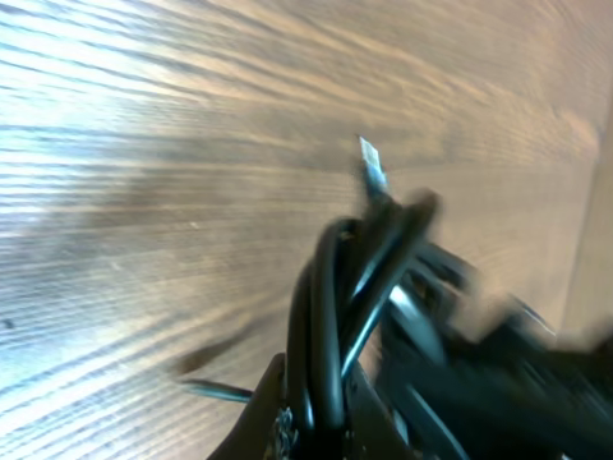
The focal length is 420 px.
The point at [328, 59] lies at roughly 10.0 in from the camera.
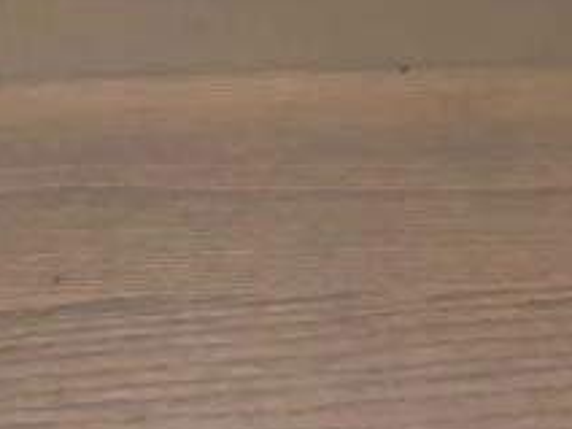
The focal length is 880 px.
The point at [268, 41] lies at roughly 24.5 in from the camera.
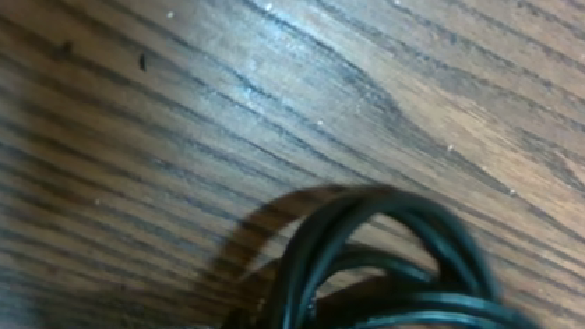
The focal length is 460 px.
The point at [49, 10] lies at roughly 3.2 in from the camera.
